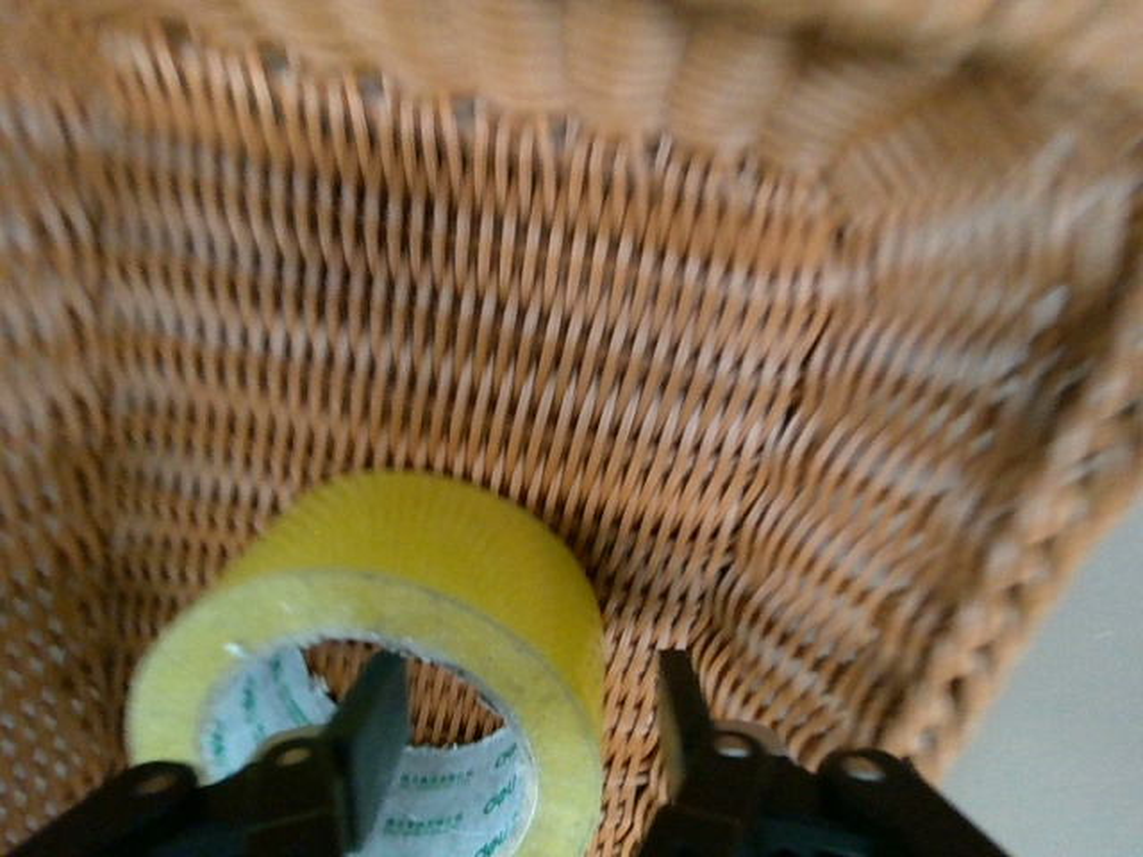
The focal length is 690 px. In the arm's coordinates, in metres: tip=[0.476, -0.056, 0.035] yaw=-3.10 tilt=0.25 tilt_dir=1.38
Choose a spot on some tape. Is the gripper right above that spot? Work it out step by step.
Tape: at (418, 563)
Where the gripper would land: (530, 682)
Gap right in the image ≈ -0.020 m
Gap up in the image ≈ 0.039 m
Image right, in the arm's axes = (cos(yaw), sin(yaw)) = (cos(-3.10), sin(-3.10)) = (-0.999, -0.042)
Image up, in the arm's axes = (-sin(yaw), cos(yaw)) = (0.042, -0.999)
Move = gap right * image right + gap up * image up = -0.020 * (-0.999, -0.042) + 0.039 * (0.042, -0.999) = (0.022, -0.038) m
Goal = tip + move = (0.476, -0.056) + (0.022, -0.038) = (0.498, -0.094) m
Distance to move = sqrt(0.022^2 + (-0.038)^2) = 0.044 m
Lined up (within 0.02 m)? 0.044 >= 0.02, so no
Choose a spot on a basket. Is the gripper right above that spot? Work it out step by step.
Basket: at (759, 290)
Where the gripper would land: (530, 682)
Gap right in the image ≈ 0.053 m
Gap up in the image ≈ 0.088 m
Image right, in the arm's axes = (cos(yaw), sin(yaw)) = (cos(-3.10), sin(-3.10)) = (-0.999, -0.042)
Image up, in the arm's axes = (-sin(yaw), cos(yaw)) = (0.042, -0.999)
Move = gap right * image right + gap up * image up = 0.053 * (-0.999, -0.042) + 0.088 * (0.042, -0.999) = (-0.049, -0.090) m
Goal = tip + move = (0.476, -0.056) + (-0.049, -0.090) = (0.427, -0.146) m
Distance to move = sqrt((-0.049)^2 + (-0.090)^2) = 0.102 m
Lined up (within 0.02 m)? 0.102 >= 0.02, so no
